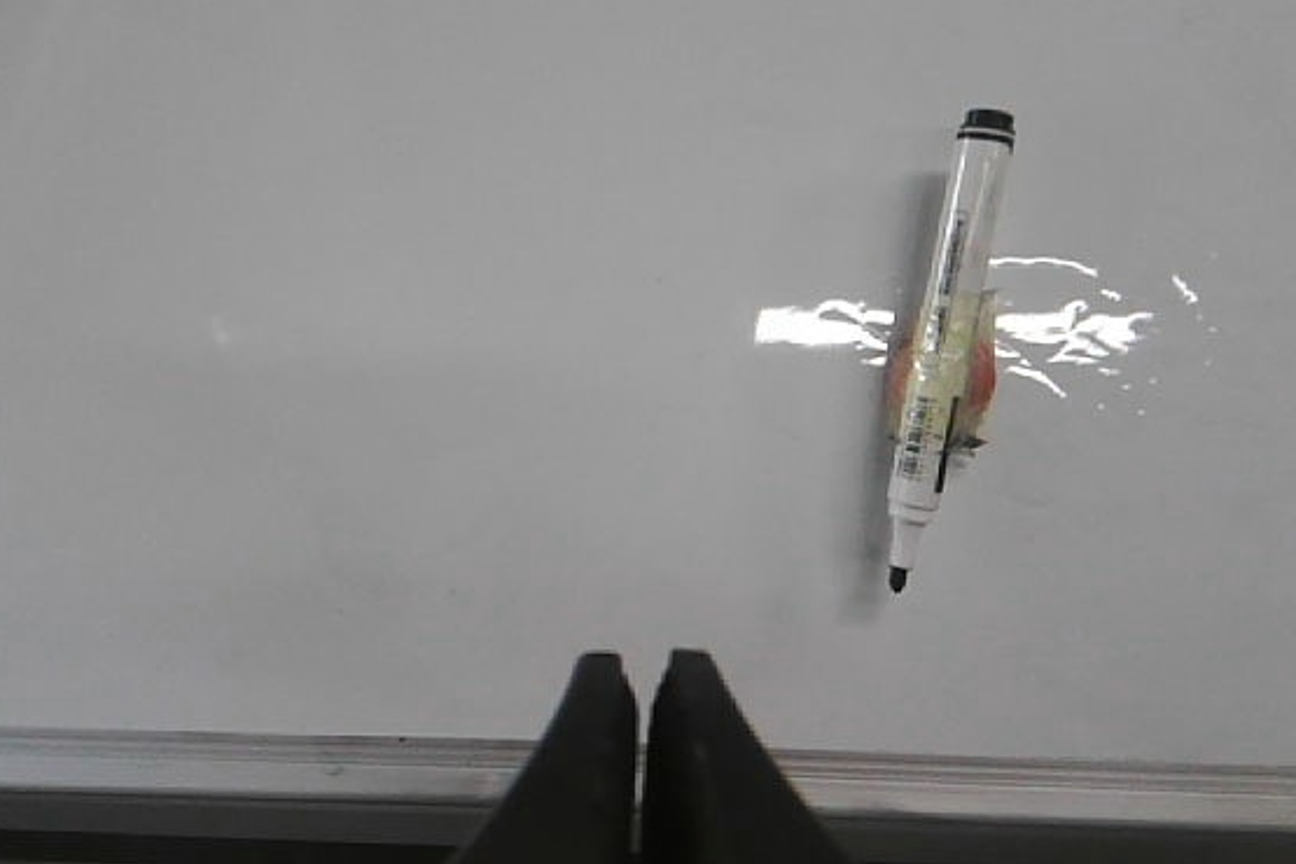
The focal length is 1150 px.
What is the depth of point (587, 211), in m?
0.343
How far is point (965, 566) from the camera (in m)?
0.346
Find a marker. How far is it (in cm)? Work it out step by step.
Location: (946, 337)
Opposite edges: (894, 589), (990, 111)
Size in pixels = sqrt((990 - 894)^2 + (589 - 111)^2) = 488 px
True size ≈ 13.5 cm
Distance = focal length * true size / size in pixels = 1150 * 13.5 / 488 = 31.8 cm
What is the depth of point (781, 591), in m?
0.348
